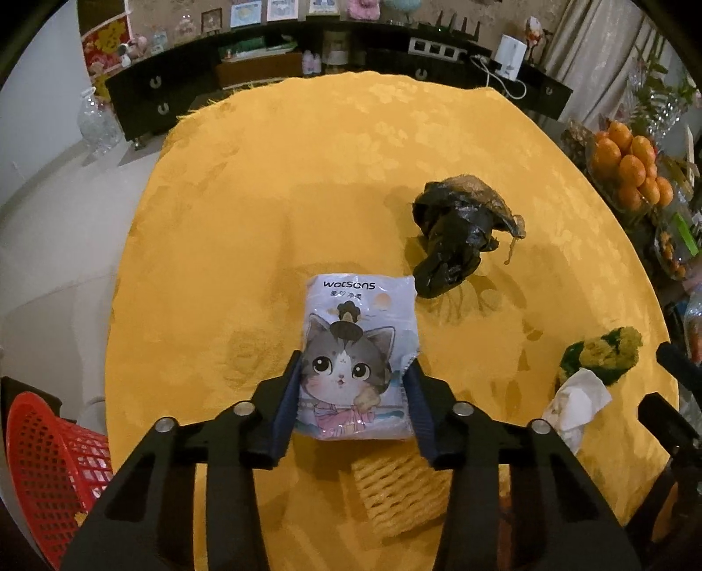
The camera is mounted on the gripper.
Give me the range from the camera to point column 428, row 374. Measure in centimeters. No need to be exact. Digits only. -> 13
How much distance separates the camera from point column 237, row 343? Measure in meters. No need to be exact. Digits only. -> 0.13
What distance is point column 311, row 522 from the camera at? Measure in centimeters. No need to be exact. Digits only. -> 9
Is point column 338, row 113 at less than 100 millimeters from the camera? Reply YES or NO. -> NO
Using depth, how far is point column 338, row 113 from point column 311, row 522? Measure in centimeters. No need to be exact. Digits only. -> 35
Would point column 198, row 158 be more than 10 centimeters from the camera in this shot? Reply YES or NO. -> YES
